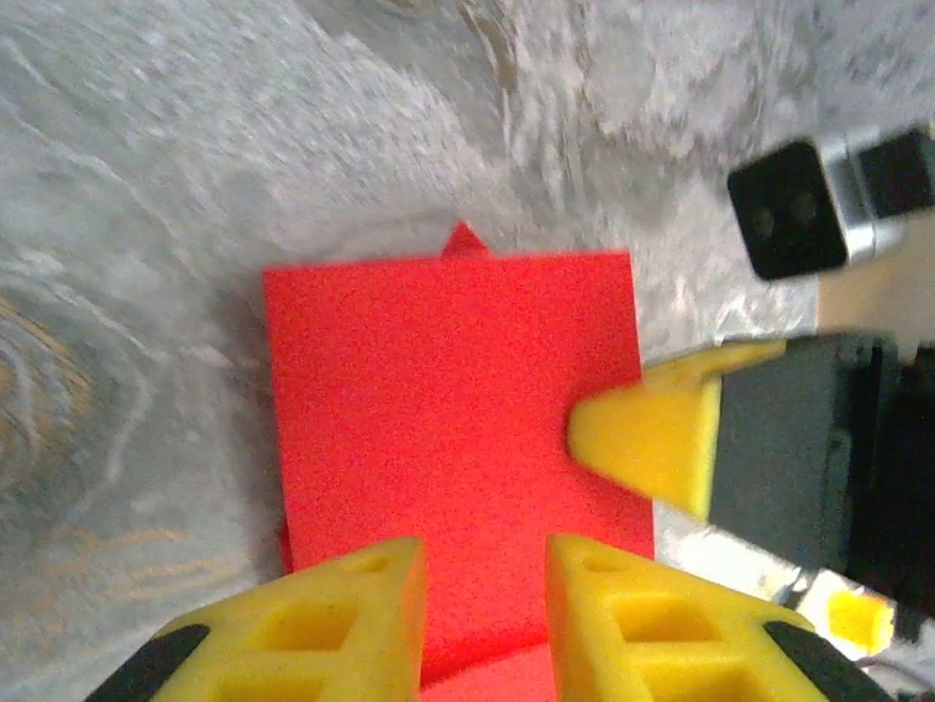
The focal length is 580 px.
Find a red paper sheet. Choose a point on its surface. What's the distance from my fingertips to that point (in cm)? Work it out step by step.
Where the fingertips would meet: at (482, 567), depth ≈ 9.3 cm
Red paper sheet: at (430, 376), depth ≈ 13.8 cm
Ahead = object depth - fingertip depth = 13.8 - 9.3 = 4.5 cm
Right of the fingertips ≈ -1.2 cm
Down from the fingertips ≈ -2.9 cm
Total distance = √(ahead² + right² + down²) = √(4.5² + (-1.2)² + (-2.9)²) = 5.5 cm
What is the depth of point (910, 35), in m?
0.461
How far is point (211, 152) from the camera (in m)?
0.119
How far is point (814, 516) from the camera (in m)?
0.142
